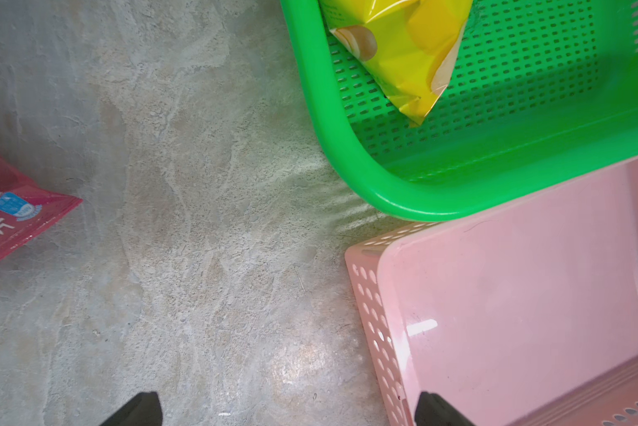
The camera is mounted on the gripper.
**gripper has to go left to reach the pink basket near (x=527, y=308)?**
no

**How far must you still advance to be level with the pink basket? In mm, please. No need to be exact. Reply in plain English.**
Counting only the direction the gripper points, the pink basket is ahead of the jaw tips by 147 mm.

